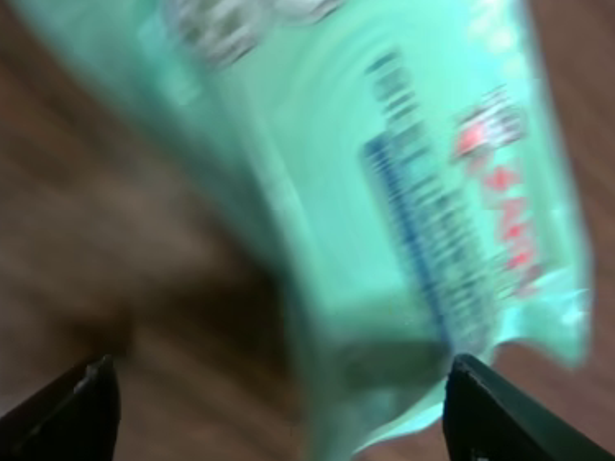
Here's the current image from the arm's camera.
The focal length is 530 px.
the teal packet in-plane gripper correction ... right by 0 centimetres, then up by 6 centimetres
